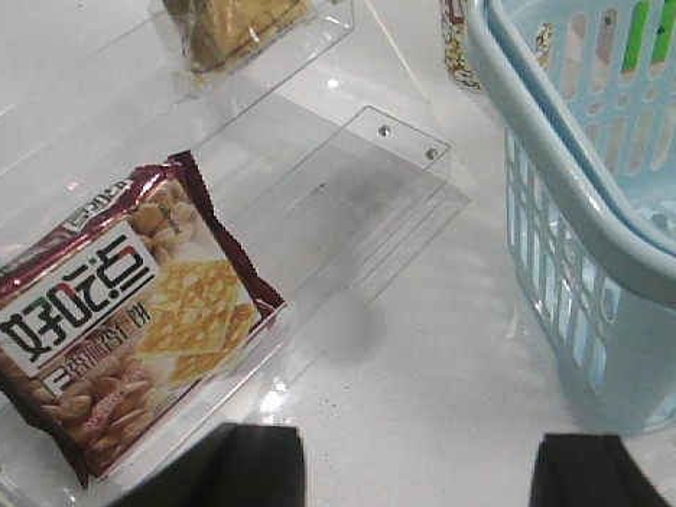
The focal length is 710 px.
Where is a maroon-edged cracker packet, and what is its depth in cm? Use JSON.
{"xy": [137, 299], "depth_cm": 36.2}
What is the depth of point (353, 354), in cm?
44.6
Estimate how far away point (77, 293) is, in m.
0.339
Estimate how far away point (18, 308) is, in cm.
32.2
